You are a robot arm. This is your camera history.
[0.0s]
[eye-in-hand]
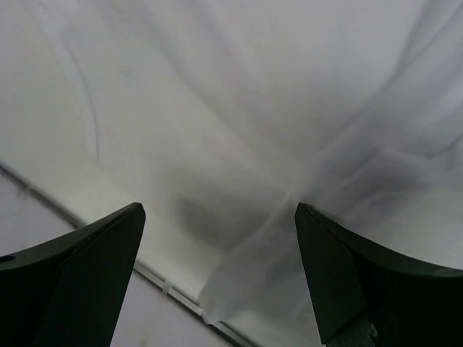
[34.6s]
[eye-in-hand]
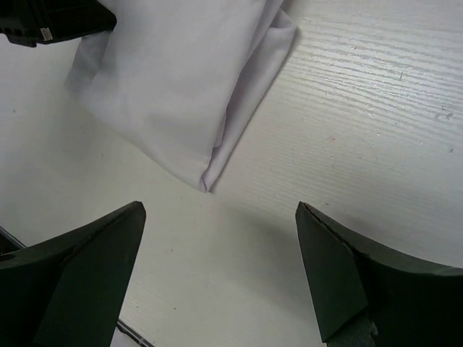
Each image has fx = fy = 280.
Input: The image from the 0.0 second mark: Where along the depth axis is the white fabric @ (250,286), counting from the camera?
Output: 19 centimeters
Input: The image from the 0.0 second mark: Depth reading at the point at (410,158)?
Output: 13 centimeters
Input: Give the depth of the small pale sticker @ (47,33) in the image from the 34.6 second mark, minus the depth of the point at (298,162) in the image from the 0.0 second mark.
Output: 8 centimeters
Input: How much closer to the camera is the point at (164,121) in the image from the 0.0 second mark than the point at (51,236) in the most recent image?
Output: 24 centimeters
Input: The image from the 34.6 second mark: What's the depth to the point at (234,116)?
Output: 26 centimeters
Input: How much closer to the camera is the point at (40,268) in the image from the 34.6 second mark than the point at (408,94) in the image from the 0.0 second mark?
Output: 5 centimeters
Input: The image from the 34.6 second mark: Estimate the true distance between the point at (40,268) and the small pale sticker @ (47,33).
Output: 24 centimeters
